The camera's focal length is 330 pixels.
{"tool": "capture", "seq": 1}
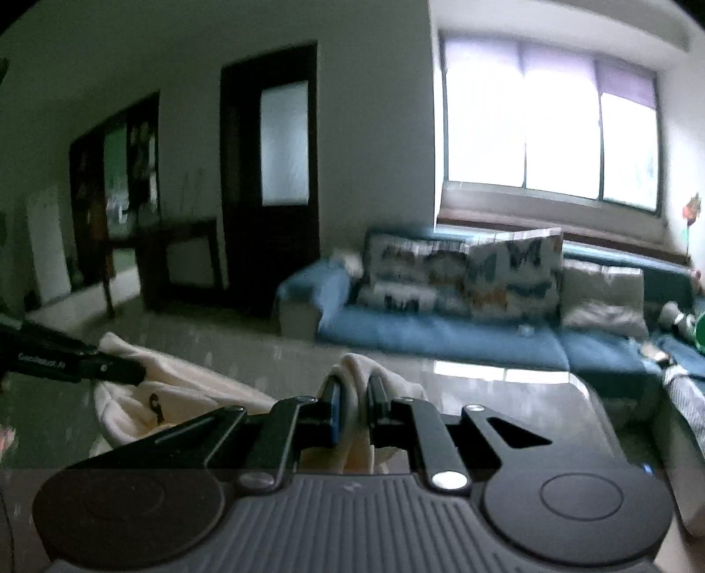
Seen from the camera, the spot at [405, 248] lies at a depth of 6.0 feet.
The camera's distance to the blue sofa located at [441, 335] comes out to 4.7 feet.
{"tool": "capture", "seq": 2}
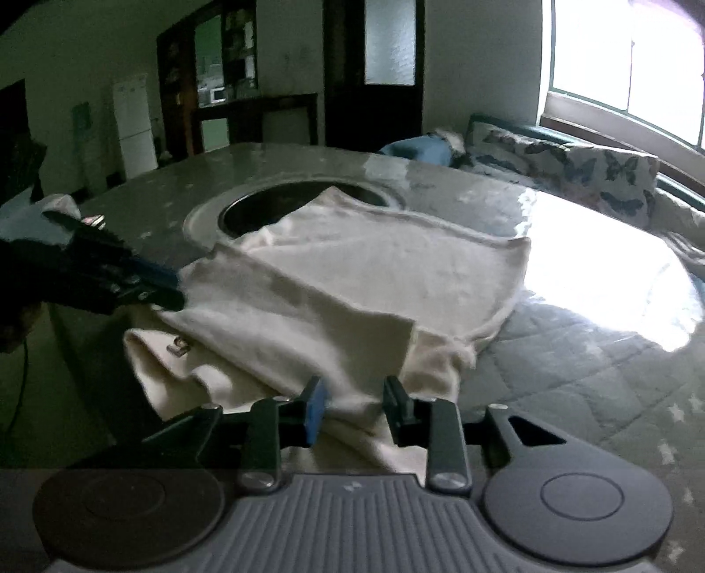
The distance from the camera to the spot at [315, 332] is 0.7 feet.
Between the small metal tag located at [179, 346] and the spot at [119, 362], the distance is 0.2 feet.
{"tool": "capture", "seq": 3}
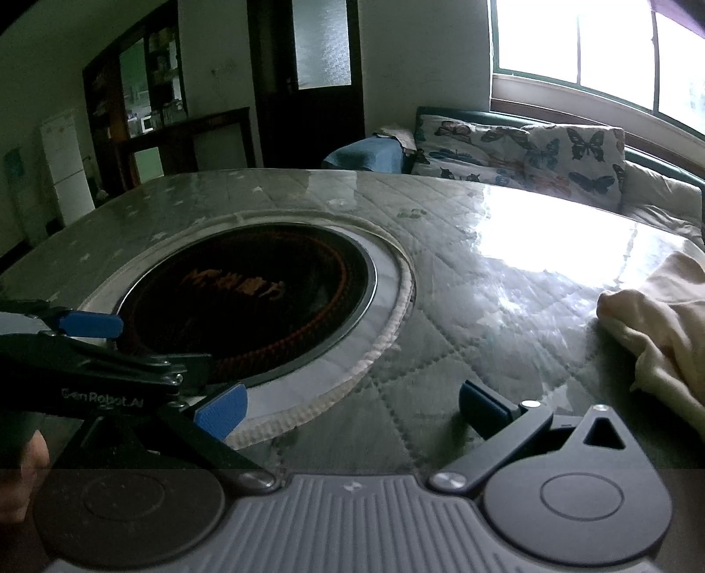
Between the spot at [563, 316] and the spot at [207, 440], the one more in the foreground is the spot at [207, 440].
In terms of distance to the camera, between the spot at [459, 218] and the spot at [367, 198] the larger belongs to the spot at [367, 198].
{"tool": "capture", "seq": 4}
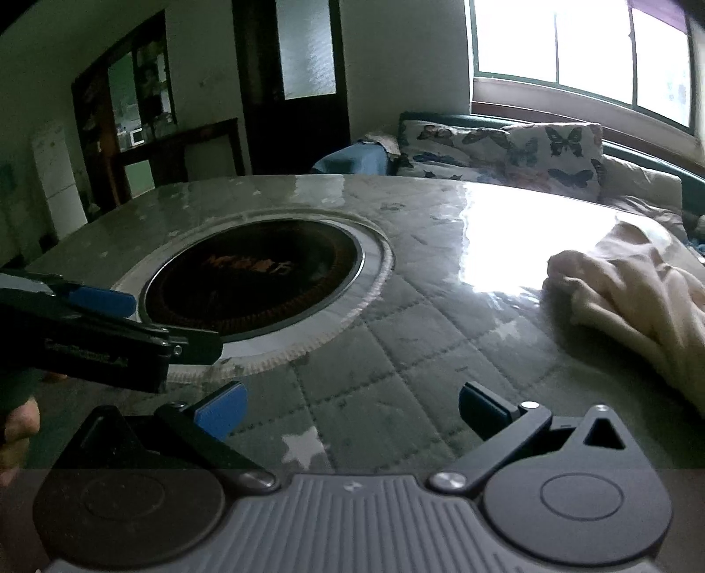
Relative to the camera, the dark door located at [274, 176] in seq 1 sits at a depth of 8.5 feet.
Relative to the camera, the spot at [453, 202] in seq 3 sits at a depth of 1.2 feet.
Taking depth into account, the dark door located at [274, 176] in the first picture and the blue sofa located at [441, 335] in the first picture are 6.6 feet apart.
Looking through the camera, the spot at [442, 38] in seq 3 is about 4.5 feet away.
